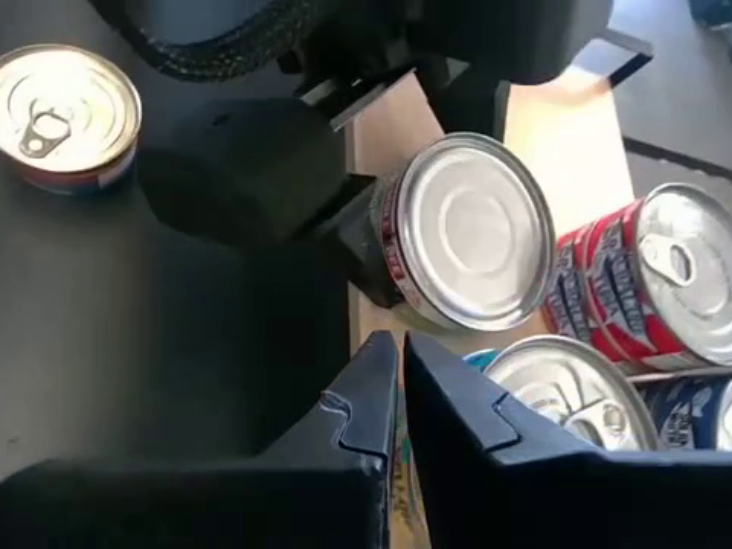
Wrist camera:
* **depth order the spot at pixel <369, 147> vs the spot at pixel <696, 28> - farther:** the spot at pixel <696, 28>
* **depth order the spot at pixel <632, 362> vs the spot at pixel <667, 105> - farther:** the spot at pixel <667, 105>
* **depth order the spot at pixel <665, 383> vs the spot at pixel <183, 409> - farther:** the spot at pixel <183, 409>
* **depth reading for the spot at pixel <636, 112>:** 2108 millimetres
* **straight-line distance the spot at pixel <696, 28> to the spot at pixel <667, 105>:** 728 millimetres
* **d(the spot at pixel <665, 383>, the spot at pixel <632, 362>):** 16 millimetres
